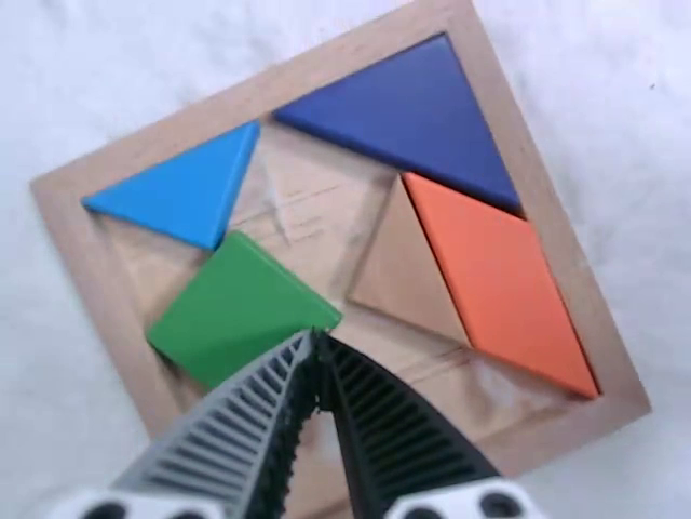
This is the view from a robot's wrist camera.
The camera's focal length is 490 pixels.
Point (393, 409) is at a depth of 9.7 centimetres.
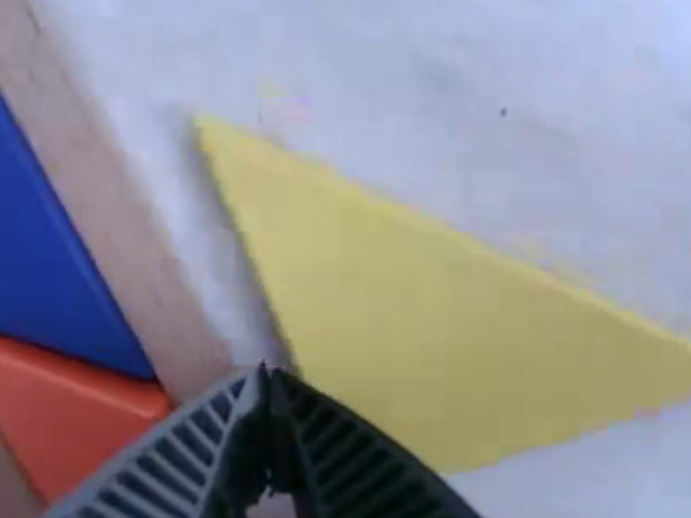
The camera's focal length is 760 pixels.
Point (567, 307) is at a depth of 12.6 centimetres.
